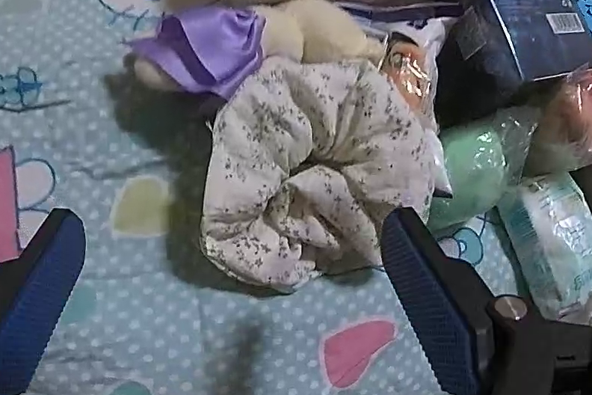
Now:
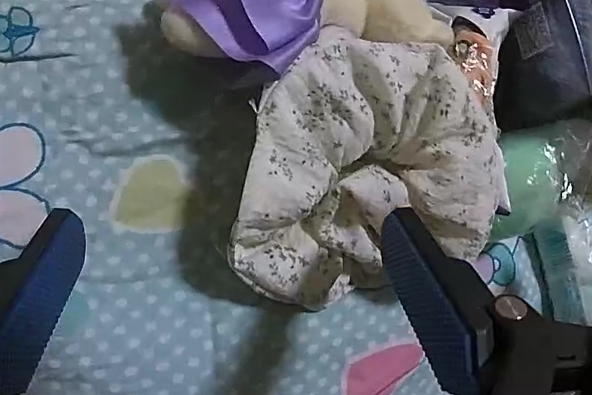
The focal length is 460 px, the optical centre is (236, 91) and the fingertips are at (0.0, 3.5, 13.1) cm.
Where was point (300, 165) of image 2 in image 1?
[251, 169]
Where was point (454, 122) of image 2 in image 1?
[378, 120]
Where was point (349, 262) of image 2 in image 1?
[308, 247]
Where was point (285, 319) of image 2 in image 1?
[261, 301]
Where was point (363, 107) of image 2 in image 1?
[301, 118]
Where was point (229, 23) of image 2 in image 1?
[185, 64]
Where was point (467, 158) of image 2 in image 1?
[394, 149]
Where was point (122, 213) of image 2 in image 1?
[119, 222]
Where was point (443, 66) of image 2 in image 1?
[367, 76]
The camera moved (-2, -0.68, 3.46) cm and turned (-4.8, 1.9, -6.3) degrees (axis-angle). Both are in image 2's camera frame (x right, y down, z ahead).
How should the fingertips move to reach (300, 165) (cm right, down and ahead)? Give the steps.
Match in image 1: (251, 169)
Lens distortion: small
Without the rotation = (251, 169) rotated by (4.8, -1.9, 6.3) degrees = (229, 130)
Shift in x = 229 − 300 = -71 px
Pixels from centre = 229 − 236 = -7 px
Depth = (focal length × move right − pixels from centre × move ahead) / shift = (460 × (-2) − (-7) × 3.46) / (-71) = (-920 − (-24.22)) / (-71) = -895.78 / (-71) = 12.6 cm
Right of the camera = (x − centre x) × depth / focal length = (300 − 236) × 12.6 / 460 = 1.8 cm
Down from the camera = (y − centre y) × depth / focal length = (165 − 91) × 12.6 / 460 = 2.0 cm
From the fingertips = (right, down, depth) − fingertips = (1.8, 2.0, 12.6) − (0.0, 3.5, 13.1) = (1.8, -1.5, -0.5) cm
Between the fingers? maybe
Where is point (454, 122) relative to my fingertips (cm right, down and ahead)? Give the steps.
Match in image 1: (378, 120)
Lens distortion: too large to triangulate
Depth ≈ 12.6 cm
Right of the camera ≈ 6.5 cm
Down from the camera ≈ 0.9 cm
From the fingertips = (right, down, depth) − fingertips = (6.5, 0.9, 12.6) − (0.0, 3.5, 13.1) = (6.5, -2.6, -0.5) cm
Between the fingers? no
